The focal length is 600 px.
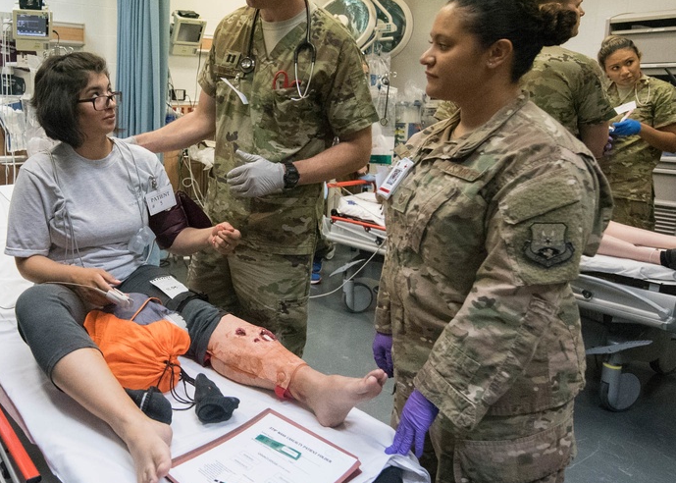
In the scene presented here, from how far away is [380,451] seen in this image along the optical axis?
131 cm

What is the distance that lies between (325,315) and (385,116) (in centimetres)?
233

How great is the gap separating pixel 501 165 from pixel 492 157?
0.03 meters

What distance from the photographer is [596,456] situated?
2366 millimetres

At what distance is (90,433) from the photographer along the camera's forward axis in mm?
1407

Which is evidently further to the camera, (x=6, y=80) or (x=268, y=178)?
(x=6, y=80)

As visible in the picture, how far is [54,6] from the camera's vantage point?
4570 mm

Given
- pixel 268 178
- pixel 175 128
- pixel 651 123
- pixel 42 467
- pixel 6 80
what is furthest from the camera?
pixel 6 80

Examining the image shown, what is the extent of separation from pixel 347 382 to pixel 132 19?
394 cm

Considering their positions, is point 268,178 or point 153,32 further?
point 153,32

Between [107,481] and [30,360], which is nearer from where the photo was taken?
[107,481]

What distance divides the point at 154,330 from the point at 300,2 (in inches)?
40.7

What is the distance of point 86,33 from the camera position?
477cm

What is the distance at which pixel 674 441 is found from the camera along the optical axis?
8.10 feet

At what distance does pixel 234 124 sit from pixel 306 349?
1.65 meters

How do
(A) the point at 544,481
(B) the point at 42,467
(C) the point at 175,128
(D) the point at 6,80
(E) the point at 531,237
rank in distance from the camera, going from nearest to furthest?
1. (E) the point at 531,237
2. (A) the point at 544,481
3. (B) the point at 42,467
4. (C) the point at 175,128
5. (D) the point at 6,80

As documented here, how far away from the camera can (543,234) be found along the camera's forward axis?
3.28 ft

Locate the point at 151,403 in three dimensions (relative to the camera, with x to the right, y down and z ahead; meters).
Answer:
(-0.42, 0.37, 1.44)

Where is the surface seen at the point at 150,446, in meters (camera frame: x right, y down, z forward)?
(-0.37, 0.40, 1.26)

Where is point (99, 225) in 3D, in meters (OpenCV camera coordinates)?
(-0.70, -0.05, 1.83)

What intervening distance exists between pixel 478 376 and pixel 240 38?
1318 mm

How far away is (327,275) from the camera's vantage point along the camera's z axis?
4588mm

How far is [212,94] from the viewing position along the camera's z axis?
2054 millimetres
